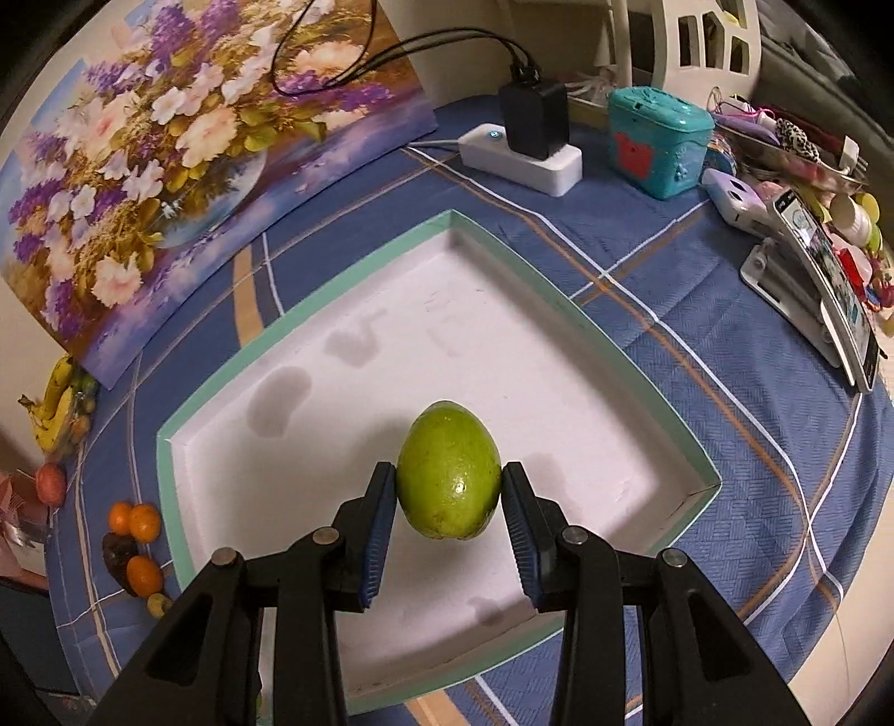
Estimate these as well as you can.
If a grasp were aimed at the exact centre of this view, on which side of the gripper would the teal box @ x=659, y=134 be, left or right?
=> right
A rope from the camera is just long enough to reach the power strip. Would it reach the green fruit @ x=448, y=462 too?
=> yes
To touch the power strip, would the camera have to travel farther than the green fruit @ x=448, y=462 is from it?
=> yes
